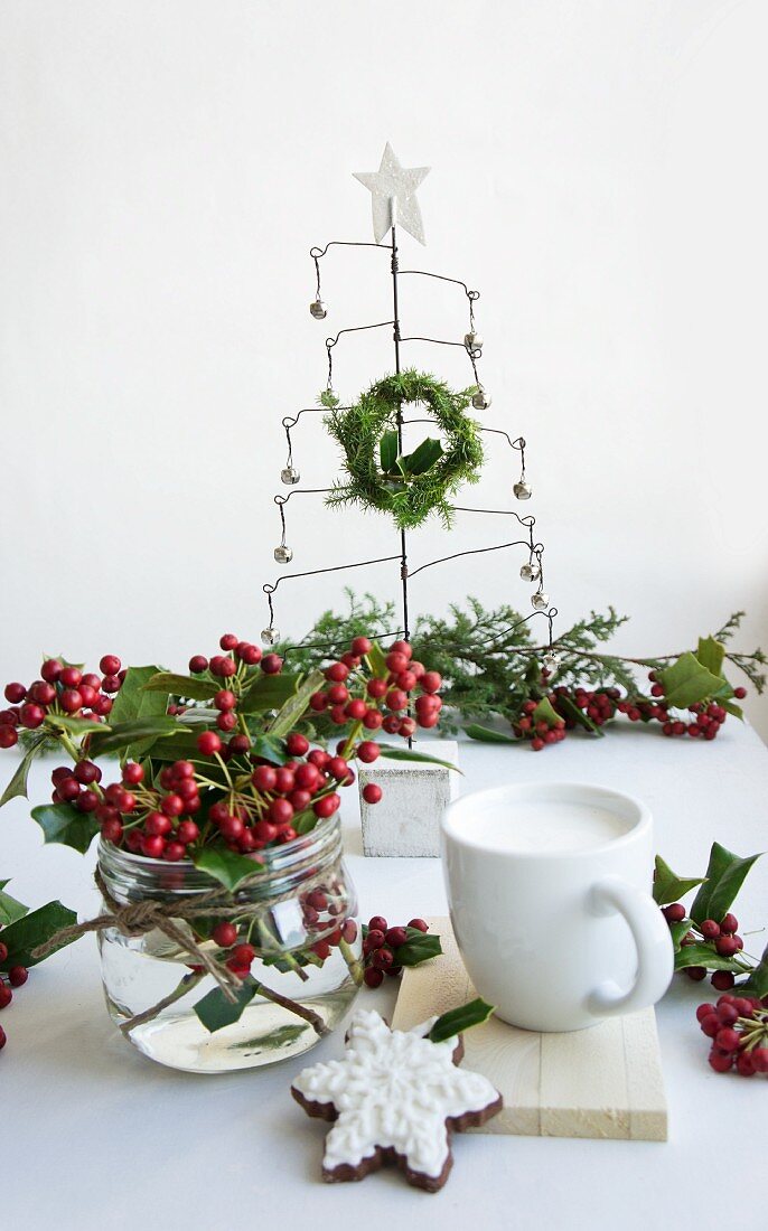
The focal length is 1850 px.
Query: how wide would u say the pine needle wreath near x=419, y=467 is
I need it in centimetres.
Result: 7.7
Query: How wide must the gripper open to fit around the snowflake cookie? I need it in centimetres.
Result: 7.1
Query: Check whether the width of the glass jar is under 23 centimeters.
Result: Yes
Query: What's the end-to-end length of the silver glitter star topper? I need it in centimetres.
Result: 6.0
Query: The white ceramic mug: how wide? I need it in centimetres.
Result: 9.1
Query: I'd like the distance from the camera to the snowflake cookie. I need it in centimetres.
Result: 65.2
